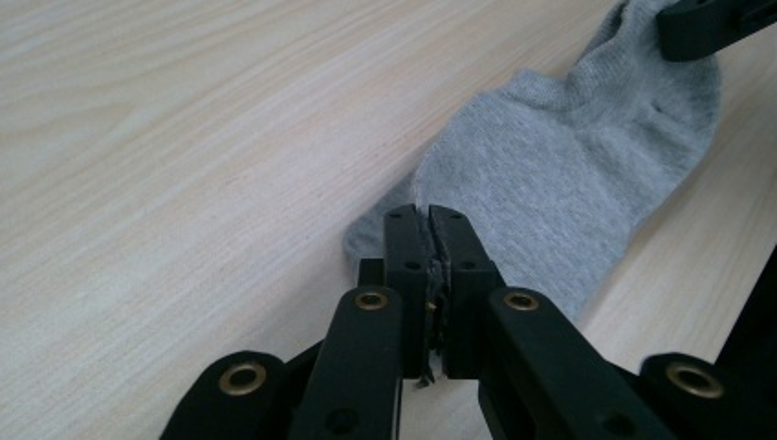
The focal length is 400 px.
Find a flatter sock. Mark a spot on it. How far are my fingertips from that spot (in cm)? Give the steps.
Where the fingertips would meet: pixel (424, 227), depth ≈ 11.2 cm
Flatter sock: pixel (559, 158), depth ≈ 16.8 cm
Ahead = object depth − fingertip depth = 16.8 − 11.2 = 5.6 cm
Right of the fingertips ≈ 6.3 cm
Down from the fingertips ≈ -2.8 cm
Total distance = √(ahead² + right² + down²) = √(5.6² + 6.3² + (-2.8)²) = 8.9 cm
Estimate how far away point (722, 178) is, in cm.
19.7
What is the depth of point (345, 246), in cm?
15.2
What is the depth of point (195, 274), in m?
0.142
